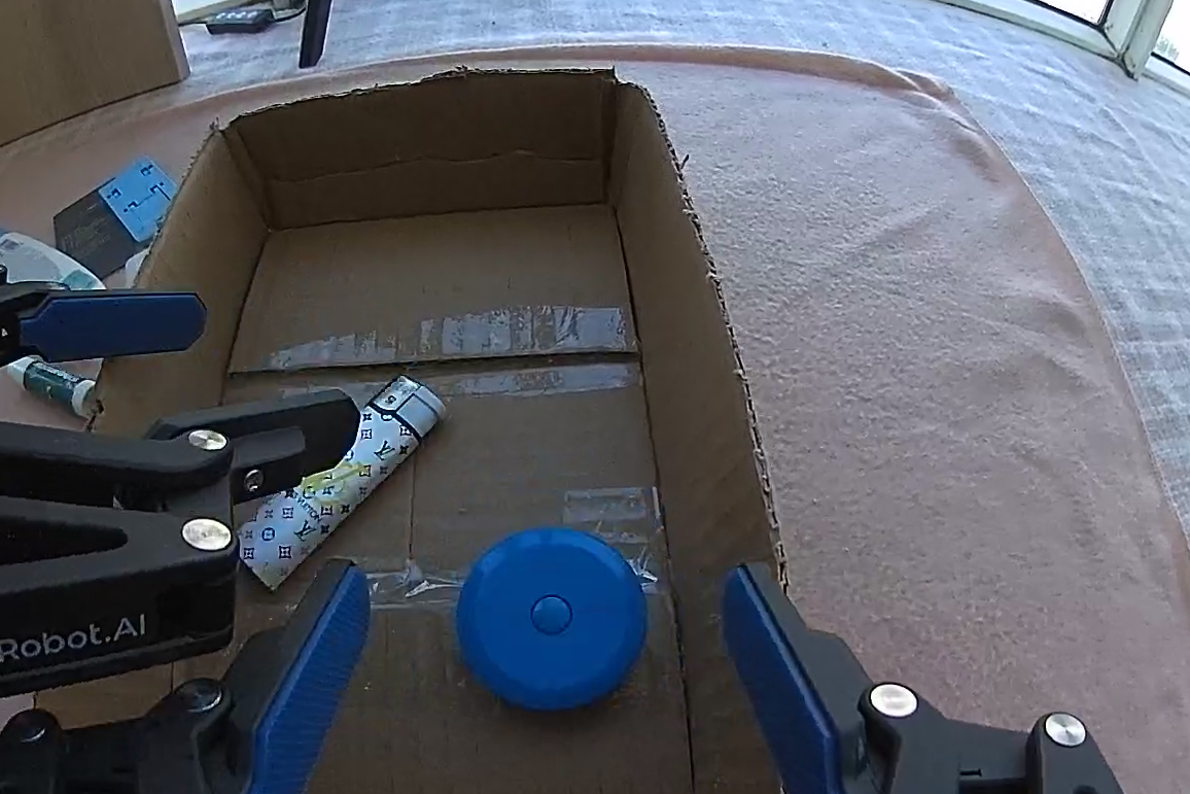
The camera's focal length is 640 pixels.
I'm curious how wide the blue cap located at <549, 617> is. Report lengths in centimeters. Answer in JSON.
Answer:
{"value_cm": 4.9}
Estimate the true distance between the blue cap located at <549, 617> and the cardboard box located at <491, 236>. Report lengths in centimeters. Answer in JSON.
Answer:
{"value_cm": 15.5}
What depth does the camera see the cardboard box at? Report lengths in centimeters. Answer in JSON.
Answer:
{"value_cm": 25.0}
